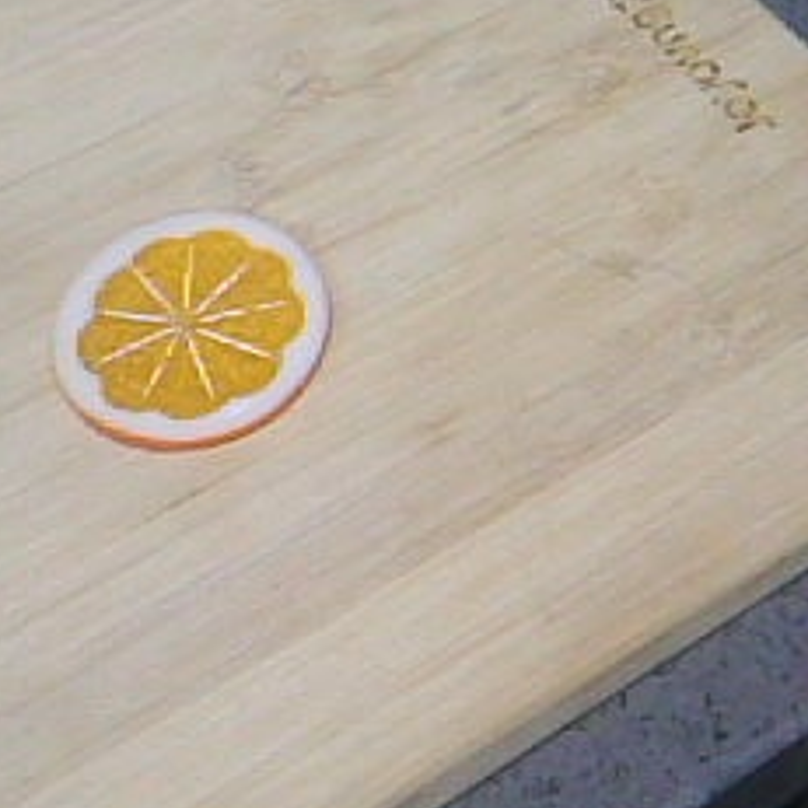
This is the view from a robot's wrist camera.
Side to side, the width of the orange slice @ (190, 327) is about 2.3 inches.
The camera is separated from the orange slice @ (190, 327) by 14.0 inches.
